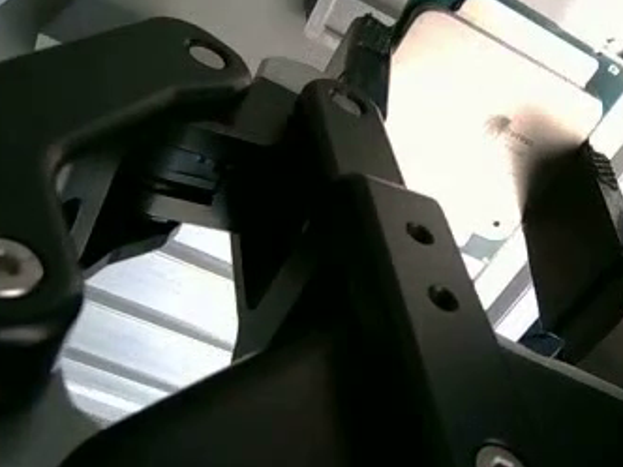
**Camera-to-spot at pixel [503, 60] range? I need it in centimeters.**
14.0cm

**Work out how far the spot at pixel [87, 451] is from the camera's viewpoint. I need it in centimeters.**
6.5cm

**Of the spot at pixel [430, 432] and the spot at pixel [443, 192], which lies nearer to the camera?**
the spot at pixel [430, 432]

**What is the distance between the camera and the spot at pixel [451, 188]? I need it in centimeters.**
15.6cm

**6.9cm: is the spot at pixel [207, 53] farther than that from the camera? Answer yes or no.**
yes

